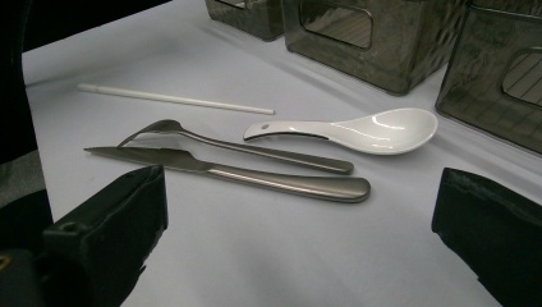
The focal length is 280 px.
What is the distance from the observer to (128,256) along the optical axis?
66 mm

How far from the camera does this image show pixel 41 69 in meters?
0.387

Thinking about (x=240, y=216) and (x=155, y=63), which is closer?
(x=240, y=216)

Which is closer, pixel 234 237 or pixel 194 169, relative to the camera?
pixel 234 237

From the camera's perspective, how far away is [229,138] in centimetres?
22.6

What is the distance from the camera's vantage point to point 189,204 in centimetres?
18.6

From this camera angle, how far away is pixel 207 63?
12.73 inches

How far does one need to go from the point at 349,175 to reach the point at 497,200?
11.4cm

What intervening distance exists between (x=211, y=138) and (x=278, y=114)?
0.195 ft

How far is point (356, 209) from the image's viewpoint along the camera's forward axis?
16.5cm

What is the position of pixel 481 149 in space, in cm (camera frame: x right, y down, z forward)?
(13.8, -0.3, 18.0)

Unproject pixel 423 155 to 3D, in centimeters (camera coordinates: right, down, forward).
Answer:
(10.2, 0.1, 18.4)

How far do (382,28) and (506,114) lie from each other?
100 millimetres

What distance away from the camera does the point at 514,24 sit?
14.7cm

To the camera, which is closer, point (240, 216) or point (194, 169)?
point (240, 216)

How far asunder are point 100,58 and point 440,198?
0.443 metres

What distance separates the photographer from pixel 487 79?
0.170 meters
